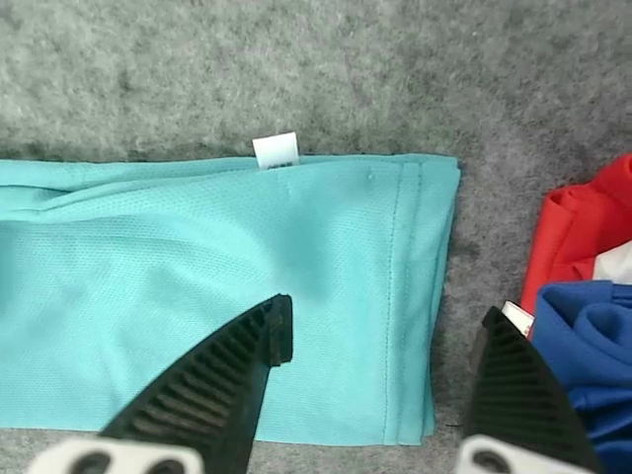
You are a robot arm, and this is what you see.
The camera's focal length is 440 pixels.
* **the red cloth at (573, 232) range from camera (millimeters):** 159
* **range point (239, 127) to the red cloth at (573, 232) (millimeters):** 125
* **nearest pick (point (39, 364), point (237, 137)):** point (237, 137)
